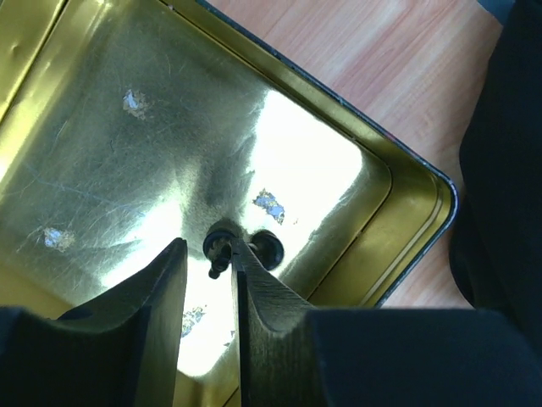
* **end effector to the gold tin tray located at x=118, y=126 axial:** 0.053 m
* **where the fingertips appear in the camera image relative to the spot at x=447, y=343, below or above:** above
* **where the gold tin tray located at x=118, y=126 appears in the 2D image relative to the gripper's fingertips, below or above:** above
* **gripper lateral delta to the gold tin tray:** 0.043 m left
